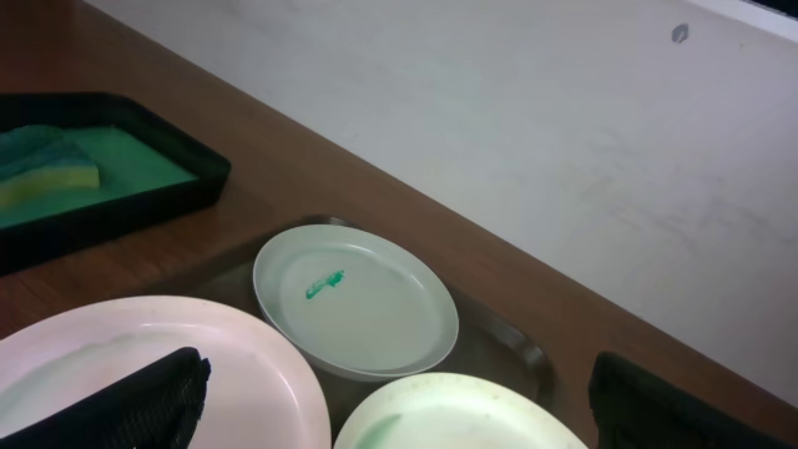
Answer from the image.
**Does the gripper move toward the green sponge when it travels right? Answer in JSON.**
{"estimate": false}

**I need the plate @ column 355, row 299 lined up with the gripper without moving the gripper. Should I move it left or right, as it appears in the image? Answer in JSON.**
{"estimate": "right"}

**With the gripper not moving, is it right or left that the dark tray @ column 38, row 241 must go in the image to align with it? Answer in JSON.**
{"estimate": "right"}

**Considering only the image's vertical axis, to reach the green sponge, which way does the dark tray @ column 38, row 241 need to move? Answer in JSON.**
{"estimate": "up"}

